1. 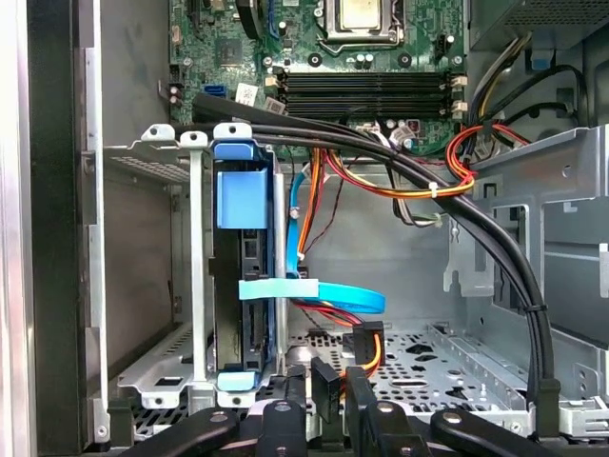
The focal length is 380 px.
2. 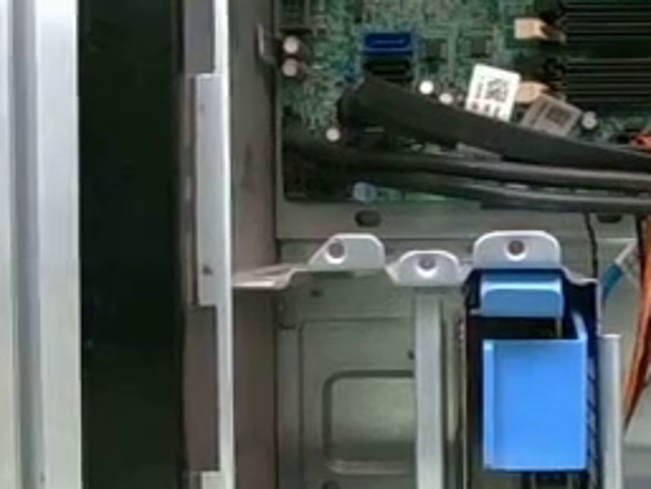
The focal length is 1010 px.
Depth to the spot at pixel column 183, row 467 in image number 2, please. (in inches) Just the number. 7.7
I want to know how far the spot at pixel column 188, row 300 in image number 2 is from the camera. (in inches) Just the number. 7.7
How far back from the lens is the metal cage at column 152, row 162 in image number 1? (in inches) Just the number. 8.3
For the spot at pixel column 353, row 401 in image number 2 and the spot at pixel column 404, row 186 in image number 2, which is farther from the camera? spot at pixel column 353, row 401 in image number 2
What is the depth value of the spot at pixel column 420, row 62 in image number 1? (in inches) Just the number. 12.3
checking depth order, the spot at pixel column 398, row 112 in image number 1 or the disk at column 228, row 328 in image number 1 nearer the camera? disk at column 228, row 328 in image number 1
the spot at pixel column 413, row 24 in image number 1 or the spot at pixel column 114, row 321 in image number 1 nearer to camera spot at pixel column 114, row 321 in image number 1
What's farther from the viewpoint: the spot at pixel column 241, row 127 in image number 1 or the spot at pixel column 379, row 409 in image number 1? spot at pixel column 241, row 127 in image number 1
